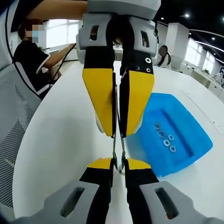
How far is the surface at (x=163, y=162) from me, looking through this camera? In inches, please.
approx. 3.9 inches
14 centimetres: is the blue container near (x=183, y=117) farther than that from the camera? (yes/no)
yes
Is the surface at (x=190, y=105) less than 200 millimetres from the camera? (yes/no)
no
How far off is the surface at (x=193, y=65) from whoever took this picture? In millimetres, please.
approx. 3150 millimetres
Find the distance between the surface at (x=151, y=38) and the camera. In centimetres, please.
approx. 7.3 centimetres
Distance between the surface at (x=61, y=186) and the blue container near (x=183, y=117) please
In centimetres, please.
approx. 26.9 centimetres
